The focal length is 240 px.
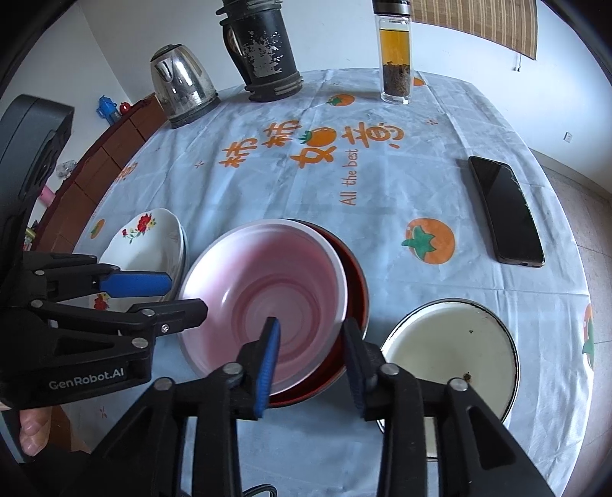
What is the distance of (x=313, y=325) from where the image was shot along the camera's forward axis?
0.15m

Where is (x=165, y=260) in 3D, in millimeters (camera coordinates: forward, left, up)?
(233, 164, 3)

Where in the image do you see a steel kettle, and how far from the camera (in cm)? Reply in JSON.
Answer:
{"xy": [180, 88], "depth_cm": 41.7}

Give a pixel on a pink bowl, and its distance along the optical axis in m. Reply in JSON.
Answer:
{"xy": [268, 291], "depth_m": 0.170}

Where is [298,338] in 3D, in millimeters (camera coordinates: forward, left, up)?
(149, 6, -50)

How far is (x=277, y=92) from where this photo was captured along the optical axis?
1.355ft

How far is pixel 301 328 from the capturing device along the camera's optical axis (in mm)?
152

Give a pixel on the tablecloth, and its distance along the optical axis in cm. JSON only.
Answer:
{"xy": [383, 184], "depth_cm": 25.0}

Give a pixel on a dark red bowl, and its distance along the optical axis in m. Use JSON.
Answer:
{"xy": [356, 275], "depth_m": 0.137}

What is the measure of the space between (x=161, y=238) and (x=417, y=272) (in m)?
0.28

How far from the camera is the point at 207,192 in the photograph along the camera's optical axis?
0.999 feet

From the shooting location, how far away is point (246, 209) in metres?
0.27

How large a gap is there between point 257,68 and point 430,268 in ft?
1.65

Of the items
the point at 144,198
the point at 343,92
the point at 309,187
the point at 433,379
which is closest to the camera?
the point at 433,379

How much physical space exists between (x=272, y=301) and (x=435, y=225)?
176mm

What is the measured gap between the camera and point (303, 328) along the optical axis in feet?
0.50

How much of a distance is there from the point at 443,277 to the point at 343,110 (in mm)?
337

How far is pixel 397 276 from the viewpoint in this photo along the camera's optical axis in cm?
19.7

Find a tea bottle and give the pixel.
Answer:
(396,57)

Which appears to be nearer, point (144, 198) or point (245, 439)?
point (245, 439)

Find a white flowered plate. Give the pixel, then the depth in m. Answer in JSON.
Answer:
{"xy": [153, 245], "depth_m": 0.248}

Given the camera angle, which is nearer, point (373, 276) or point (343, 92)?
point (373, 276)

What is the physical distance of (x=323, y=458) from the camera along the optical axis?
136 mm
